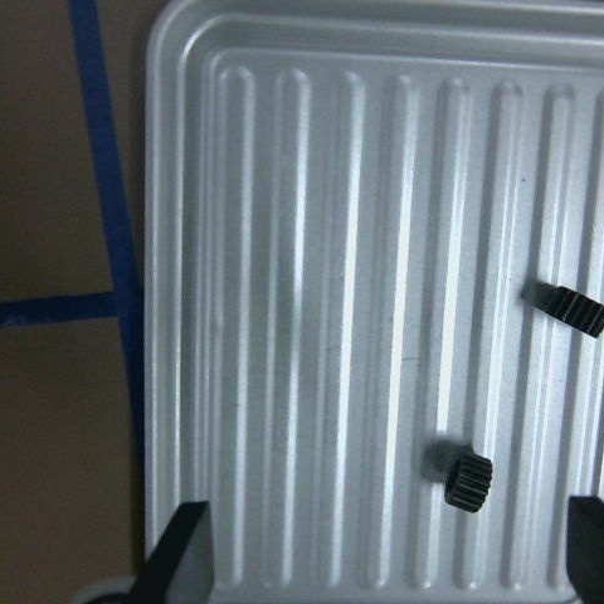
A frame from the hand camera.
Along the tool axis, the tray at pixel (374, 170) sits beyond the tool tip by 7.4 centimeters.
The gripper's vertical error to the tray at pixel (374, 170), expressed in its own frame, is 10.0 centimeters up.
